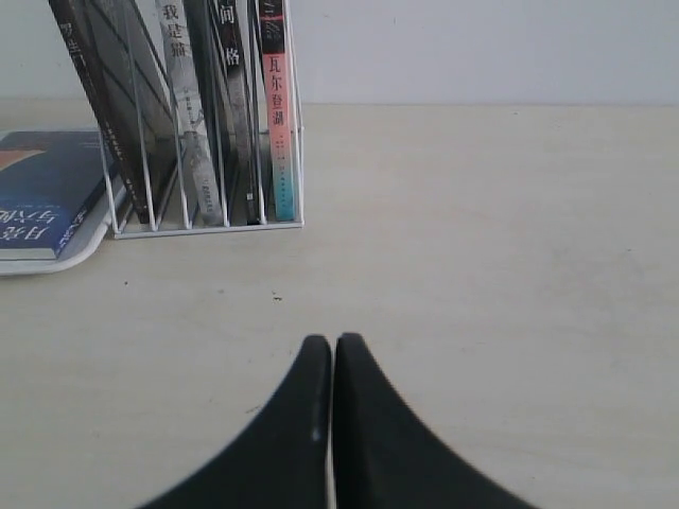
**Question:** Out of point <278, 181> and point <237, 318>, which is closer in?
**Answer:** Looks like point <237, 318>.

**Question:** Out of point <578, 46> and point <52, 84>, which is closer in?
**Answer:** Looks like point <578, 46>.

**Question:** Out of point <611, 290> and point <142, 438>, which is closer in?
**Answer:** Looks like point <142, 438>.

